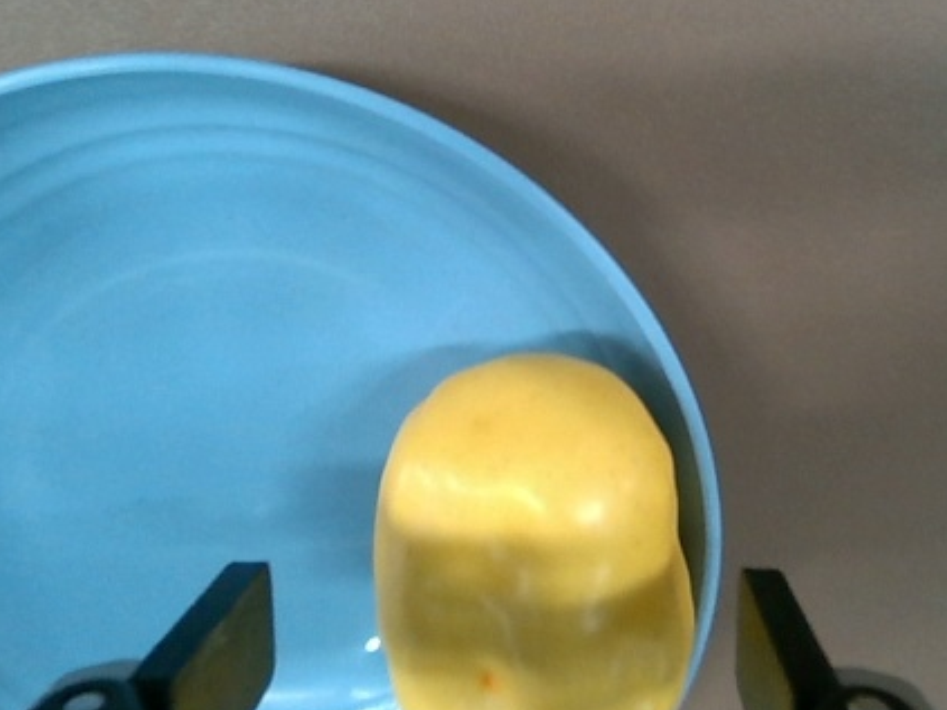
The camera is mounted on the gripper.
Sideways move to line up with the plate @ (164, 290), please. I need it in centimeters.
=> left by 7.2
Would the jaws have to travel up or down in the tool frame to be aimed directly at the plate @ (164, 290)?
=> up
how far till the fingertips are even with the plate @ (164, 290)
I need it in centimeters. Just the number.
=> 2.1
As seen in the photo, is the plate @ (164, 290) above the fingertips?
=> yes
